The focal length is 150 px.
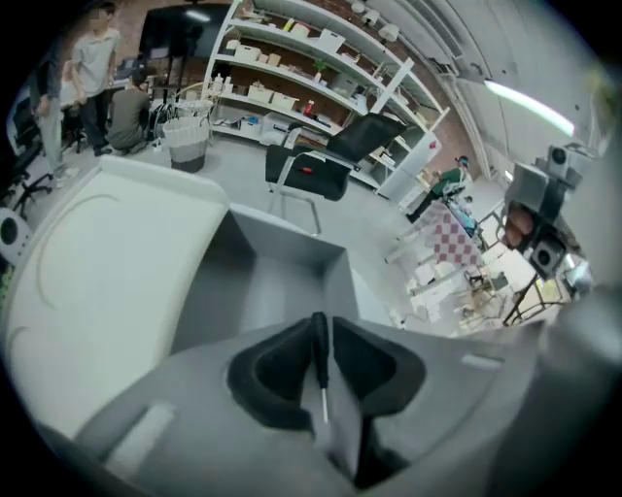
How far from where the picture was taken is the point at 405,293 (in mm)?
1336

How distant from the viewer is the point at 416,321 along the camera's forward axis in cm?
118.2

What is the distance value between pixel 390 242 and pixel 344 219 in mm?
701

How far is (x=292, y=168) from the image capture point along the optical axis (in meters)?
0.808

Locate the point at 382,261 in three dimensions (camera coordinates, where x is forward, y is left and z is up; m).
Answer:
(1.440, -0.650, -0.172)

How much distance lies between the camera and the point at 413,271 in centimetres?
164.4

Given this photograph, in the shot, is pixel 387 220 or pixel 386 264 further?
pixel 387 220

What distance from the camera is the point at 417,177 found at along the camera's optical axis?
8.309 feet

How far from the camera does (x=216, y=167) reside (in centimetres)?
112.5

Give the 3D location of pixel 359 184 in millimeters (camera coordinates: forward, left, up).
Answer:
(2431, -700, 1061)

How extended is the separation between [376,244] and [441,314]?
1.312m

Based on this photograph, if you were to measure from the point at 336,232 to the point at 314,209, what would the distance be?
310 millimetres

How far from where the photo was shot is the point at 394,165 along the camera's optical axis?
7.187ft

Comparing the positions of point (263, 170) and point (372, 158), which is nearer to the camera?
point (263, 170)

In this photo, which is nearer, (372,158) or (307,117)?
(307,117)

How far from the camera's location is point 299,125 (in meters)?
0.865

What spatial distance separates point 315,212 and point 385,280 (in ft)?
3.030
